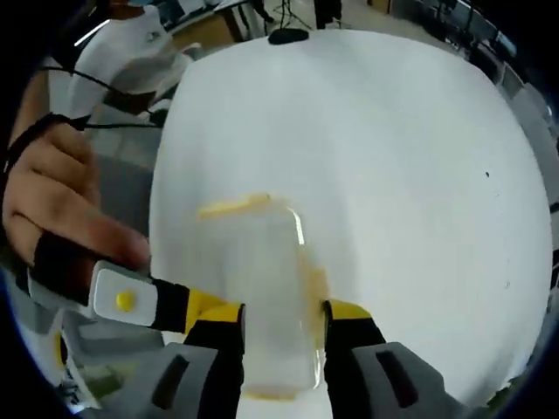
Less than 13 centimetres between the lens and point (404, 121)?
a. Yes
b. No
b. No
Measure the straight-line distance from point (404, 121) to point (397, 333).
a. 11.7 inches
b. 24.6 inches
a. 11.7 inches
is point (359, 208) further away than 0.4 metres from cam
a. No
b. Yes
a. No
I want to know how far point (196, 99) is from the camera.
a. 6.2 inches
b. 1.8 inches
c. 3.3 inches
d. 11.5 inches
d. 11.5 inches
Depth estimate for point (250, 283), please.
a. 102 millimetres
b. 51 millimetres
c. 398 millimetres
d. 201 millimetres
d. 201 millimetres
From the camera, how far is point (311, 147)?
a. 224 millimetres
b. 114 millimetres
a. 224 millimetres
